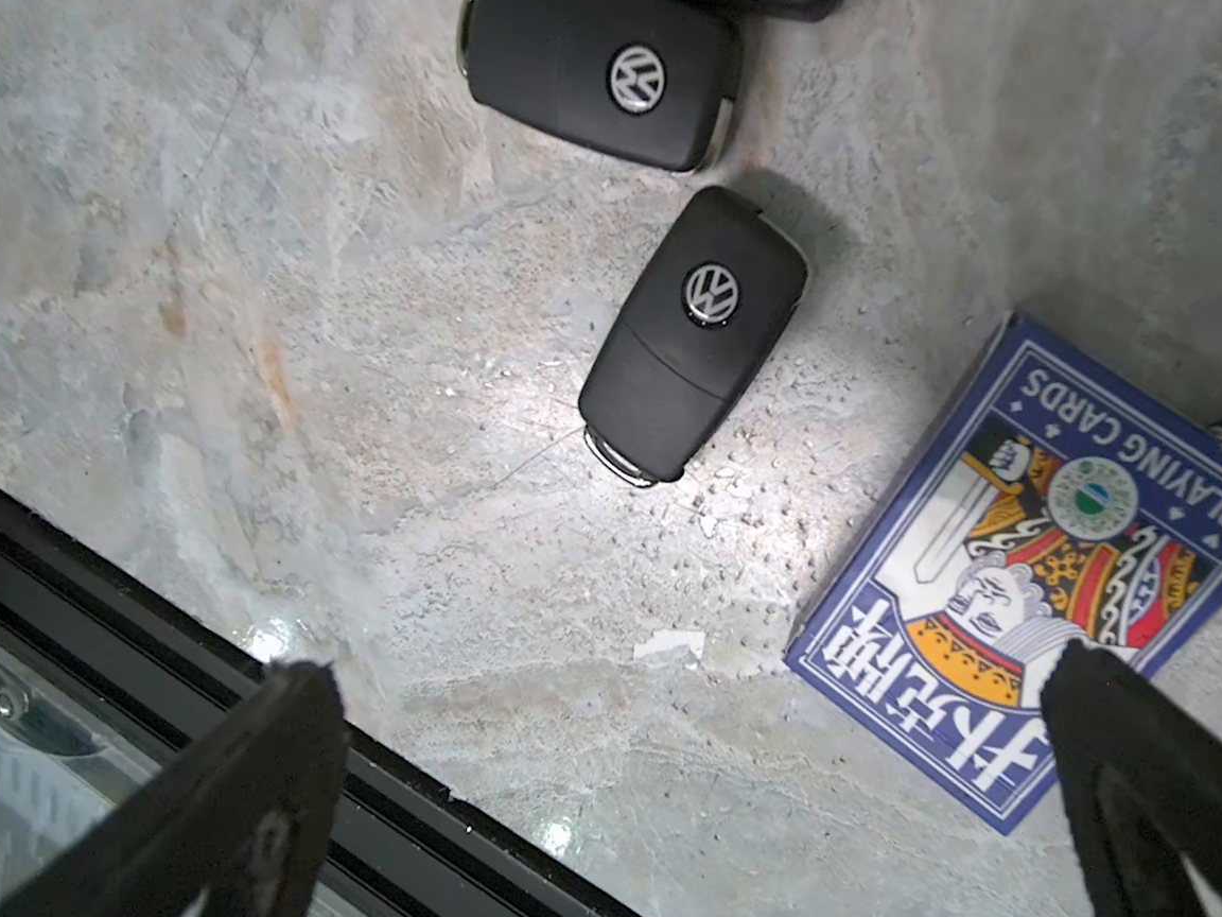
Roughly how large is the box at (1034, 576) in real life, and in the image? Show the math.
Real size ≈ 8.7 cm
Edge pixels: (900, 753), (1164, 407)
Size in the image = √((1164 - 900)² + (753 - 407)²) = 435 px
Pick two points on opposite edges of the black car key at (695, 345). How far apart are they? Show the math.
Real size ≈ 3.4 cm
Edge pixels: (625, 301), (750, 381)
Size in the image = √((750 - 625)² + (381 - 301)²) = 148 px
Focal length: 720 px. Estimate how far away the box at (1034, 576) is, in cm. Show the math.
Distance = focal length · real size / size in the image = 720 · 8.7 / 435 = 14.4 cm
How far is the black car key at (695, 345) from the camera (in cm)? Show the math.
Distance = focal length · real size / size in the image = 720 · 3.4 / 148 = 16.5 cm
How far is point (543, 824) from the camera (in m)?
0.207
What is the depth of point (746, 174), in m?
0.174
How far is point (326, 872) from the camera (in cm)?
23.1
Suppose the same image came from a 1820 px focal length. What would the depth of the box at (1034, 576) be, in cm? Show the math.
Distance = focal length · real size / size in the image = 1820 · 8.7 / 435 = 36.4 cm
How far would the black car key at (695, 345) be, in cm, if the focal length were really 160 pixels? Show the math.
Distance = focal length · real size / size in the image = 160 · 3.4 / 148 = 3.7 cm
